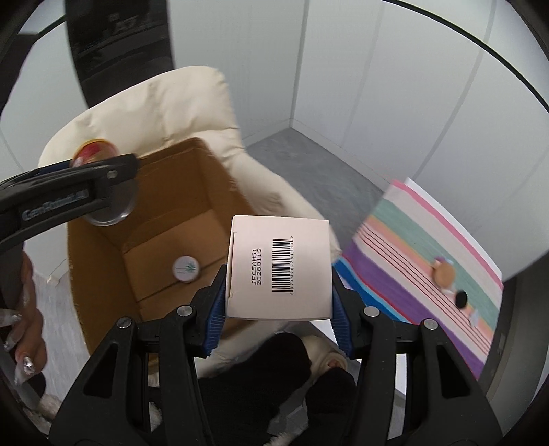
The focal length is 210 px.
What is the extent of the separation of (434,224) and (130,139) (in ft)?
2.671

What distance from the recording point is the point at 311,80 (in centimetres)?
104.8

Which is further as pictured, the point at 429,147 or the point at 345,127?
the point at 345,127

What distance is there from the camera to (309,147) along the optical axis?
131.0 cm

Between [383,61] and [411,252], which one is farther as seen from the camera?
[383,61]

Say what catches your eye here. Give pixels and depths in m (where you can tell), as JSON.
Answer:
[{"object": "box", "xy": [205, 164]}, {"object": "striped multicoloured cloth", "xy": [429, 260], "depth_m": 0.420}, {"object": "white carton", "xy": [280, 267], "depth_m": 0.090}]

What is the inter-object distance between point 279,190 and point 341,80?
0.907 meters

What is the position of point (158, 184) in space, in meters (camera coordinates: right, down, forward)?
(-0.222, -0.062, 0.356)

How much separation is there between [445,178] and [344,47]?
0.819 m

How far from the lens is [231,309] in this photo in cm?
8.2

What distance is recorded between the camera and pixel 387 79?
72.2 centimetres

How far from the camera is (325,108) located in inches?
43.73

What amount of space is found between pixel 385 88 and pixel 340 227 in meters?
0.723

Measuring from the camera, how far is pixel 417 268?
407mm

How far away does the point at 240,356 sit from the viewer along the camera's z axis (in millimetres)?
377

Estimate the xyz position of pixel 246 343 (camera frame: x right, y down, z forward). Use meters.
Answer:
(-0.056, 0.252, 0.364)

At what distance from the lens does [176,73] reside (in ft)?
1.190

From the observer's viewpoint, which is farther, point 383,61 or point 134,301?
point 383,61
